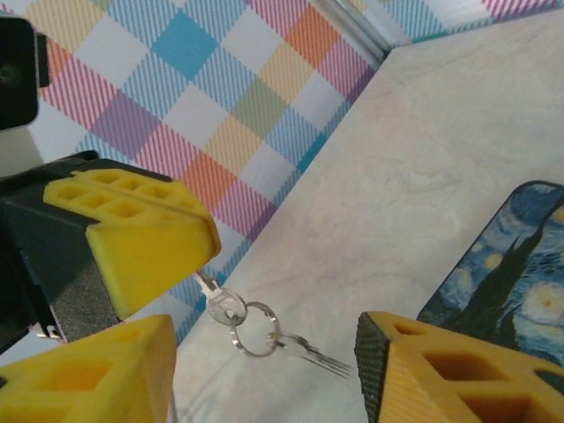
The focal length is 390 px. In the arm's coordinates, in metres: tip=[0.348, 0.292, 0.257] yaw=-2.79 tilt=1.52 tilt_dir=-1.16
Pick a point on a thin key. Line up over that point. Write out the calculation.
Thin key: pixel (296, 344)
Going straight down, the gripper lands: below the picture
Gap right in the picture ≈ -0.199 m
Gap up in the picture ≈ 0.234 m
Picture right, in the arm's axes = (cos(yaw), sin(yaw)) = (cos(-2.79), sin(-2.79)) = (-0.939, -0.344)
Picture up, in the arm's axes = (-sin(yaw), cos(yaw)) = (0.344, -0.939)
Move = gap right × picture right + gap up × picture up = -0.199 × (-0.939, -0.344) + 0.234 × (0.344, -0.939) = (0.267, -0.151) m
Target = tip + move = (0.348, 0.292) + (0.267, -0.151) = (0.615, 0.141) m
Distance to move = √(0.267² + (-0.151)²) = 0.307 m
Already lined up (within 0.02 m)? 0.307 ≥ 0.02, so no
